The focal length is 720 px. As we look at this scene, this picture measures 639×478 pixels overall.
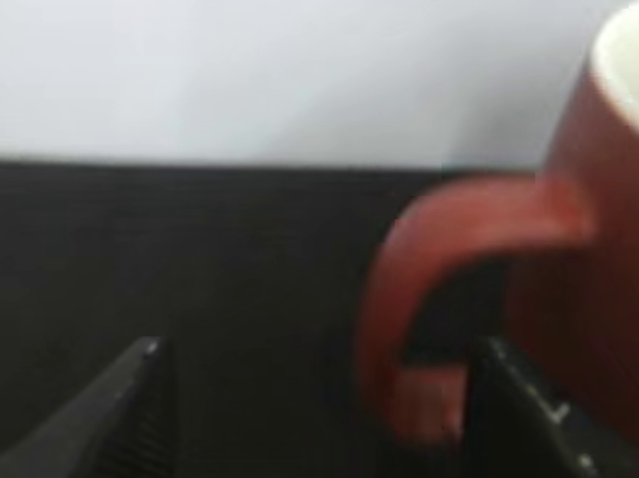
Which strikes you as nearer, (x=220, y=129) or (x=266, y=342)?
(x=266, y=342)

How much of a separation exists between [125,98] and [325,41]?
0.229 ft

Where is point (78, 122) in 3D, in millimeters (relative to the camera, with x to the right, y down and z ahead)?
(-83, -40, 243)

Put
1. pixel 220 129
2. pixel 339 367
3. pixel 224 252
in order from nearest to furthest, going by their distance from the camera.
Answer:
pixel 339 367, pixel 224 252, pixel 220 129

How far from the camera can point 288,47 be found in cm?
22.6

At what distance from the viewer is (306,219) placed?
0.222 meters

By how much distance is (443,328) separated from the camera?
0.623ft

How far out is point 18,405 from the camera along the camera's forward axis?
0.171 meters

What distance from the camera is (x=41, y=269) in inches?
8.14

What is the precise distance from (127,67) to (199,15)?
0.102 ft

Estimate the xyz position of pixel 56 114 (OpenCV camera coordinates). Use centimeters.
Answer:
(-8.9, -4.2, 24.1)

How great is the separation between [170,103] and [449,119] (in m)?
0.096

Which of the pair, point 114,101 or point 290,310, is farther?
point 114,101

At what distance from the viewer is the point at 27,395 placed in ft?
0.568

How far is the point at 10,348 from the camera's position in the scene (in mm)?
185

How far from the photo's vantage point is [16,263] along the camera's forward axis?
0.209 meters

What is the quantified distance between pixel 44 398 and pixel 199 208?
0.253 ft

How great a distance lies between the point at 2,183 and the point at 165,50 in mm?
72

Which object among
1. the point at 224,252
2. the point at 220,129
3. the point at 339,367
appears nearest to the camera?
the point at 339,367

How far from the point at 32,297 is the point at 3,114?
0.077m

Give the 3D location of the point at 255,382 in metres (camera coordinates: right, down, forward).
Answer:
(-0.015, 0.034, 0.174)

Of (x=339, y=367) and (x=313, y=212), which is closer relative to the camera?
(x=339, y=367)

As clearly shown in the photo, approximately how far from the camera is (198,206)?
0.747ft
